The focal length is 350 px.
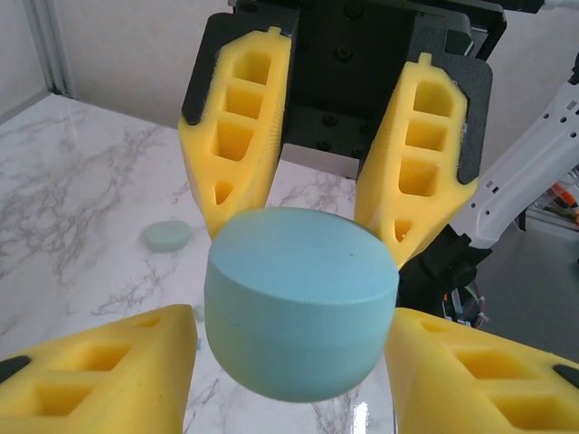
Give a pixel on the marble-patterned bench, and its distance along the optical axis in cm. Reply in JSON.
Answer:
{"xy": [81, 181], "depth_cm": 55.8}

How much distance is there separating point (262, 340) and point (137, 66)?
786 mm

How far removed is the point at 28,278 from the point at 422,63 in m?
0.497

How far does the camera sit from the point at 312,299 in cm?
6.1

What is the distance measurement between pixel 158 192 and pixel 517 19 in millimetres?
632

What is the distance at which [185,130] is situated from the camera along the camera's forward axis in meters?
0.096

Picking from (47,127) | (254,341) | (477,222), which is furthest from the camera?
(47,127)

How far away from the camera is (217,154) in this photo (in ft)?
0.337

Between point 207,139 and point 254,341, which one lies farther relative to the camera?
point 207,139

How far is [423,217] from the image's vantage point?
0.091m

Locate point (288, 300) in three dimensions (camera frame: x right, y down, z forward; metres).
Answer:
(0.000, 0.014, 0.061)

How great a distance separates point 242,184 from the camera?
0.092 meters

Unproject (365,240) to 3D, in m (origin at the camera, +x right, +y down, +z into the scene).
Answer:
(0.018, 0.006, 0.084)

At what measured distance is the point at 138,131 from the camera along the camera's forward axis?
0.681 meters

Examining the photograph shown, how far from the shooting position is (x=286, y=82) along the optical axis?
0.105 metres

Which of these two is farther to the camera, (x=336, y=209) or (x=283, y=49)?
(x=336, y=209)

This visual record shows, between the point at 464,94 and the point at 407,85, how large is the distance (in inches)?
0.66

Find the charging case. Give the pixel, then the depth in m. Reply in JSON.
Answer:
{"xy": [302, 303], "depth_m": 0.061}

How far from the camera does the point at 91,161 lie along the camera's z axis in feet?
1.951
